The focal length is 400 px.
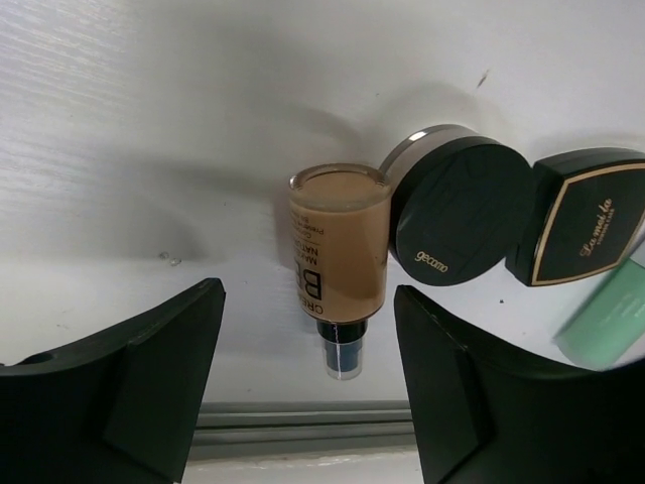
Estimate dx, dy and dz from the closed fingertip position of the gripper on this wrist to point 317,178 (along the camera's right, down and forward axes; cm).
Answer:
(0.4, -4.1, -0.6)

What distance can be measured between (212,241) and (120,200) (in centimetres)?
3.6

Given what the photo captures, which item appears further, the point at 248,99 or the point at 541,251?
the point at 541,251

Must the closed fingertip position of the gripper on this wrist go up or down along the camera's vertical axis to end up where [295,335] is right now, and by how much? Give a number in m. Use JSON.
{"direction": "down", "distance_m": 0.027}

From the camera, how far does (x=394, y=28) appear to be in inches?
5.29

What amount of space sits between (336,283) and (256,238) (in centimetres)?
4.0

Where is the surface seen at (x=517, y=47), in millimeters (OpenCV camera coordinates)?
(75, -76, 151)

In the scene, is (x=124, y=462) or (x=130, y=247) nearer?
(x=124, y=462)

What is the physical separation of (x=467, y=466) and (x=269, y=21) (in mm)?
130

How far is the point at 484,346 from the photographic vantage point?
0.283ft

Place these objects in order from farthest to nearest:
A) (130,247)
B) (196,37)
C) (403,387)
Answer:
(403,387), (130,247), (196,37)

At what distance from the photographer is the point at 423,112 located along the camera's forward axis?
0.153 m

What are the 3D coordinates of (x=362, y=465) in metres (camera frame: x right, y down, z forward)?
(0.027, 0.147, 0.262)

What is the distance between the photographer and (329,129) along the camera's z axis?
0.146 m

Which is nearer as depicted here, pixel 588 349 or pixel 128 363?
pixel 128 363

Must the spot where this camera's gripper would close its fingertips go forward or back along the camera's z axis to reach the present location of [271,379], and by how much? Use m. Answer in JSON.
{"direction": "forward", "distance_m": 0.055}

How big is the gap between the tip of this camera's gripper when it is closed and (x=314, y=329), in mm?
51

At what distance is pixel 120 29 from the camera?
113mm

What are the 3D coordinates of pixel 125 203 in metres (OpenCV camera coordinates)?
(-0.069, -0.015, 0.138)

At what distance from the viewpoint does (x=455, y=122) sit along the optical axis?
0.160m

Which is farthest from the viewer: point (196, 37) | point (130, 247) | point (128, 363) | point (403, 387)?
point (403, 387)

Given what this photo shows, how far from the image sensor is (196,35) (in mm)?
119

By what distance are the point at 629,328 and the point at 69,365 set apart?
0.282 m

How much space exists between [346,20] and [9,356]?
178 mm

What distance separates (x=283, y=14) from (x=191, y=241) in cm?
8.5

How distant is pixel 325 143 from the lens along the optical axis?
5.82 inches

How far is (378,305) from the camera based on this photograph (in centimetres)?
15.3
